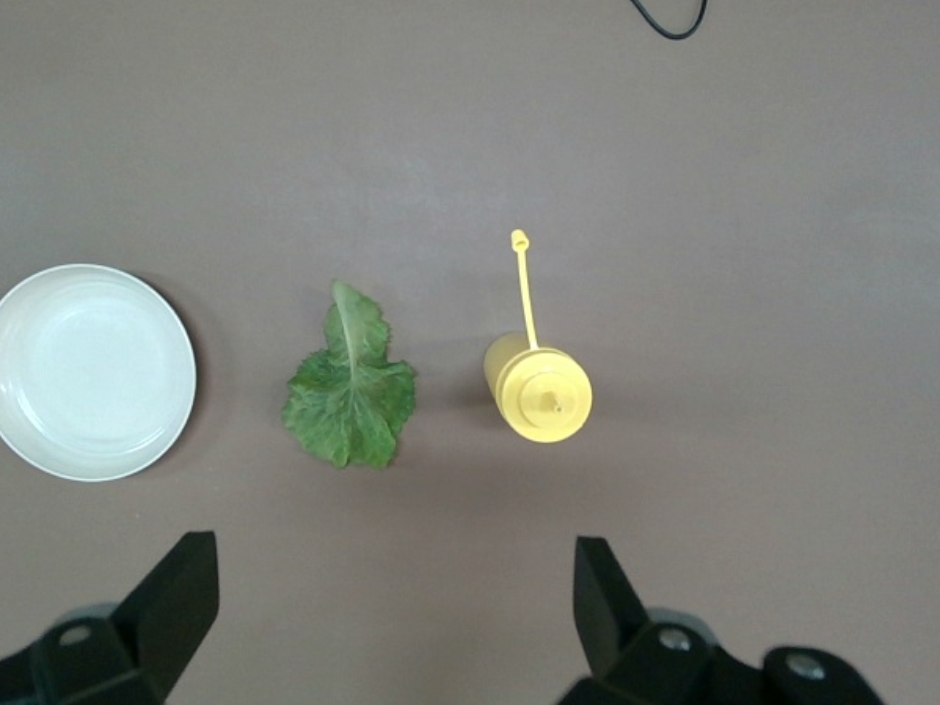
In the camera image, which one lacks the other on its right side: the leaf or the yellow squeeze bottle @ (540, 390)? Answer: the yellow squeeze bottle
After a left-right flip of the image, is the yellow squeeze bottle @ (540, 390) to the right or left of the leaf? Answer: left
